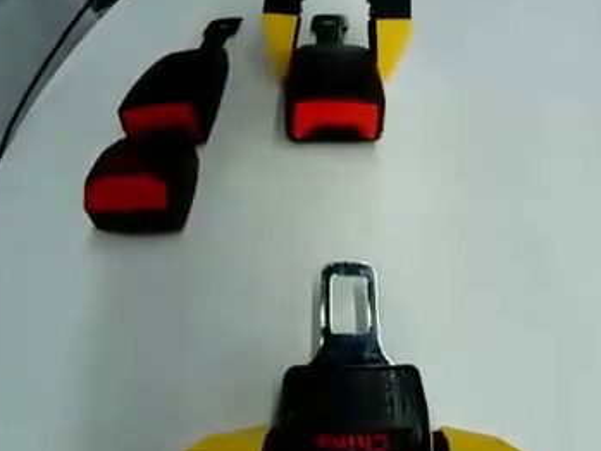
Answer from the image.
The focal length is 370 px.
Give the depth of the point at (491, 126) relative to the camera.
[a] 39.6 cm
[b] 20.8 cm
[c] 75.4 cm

[b]

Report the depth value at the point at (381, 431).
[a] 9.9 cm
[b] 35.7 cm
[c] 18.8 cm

[a]

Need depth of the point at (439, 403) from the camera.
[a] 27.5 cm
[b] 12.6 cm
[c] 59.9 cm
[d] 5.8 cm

[b]

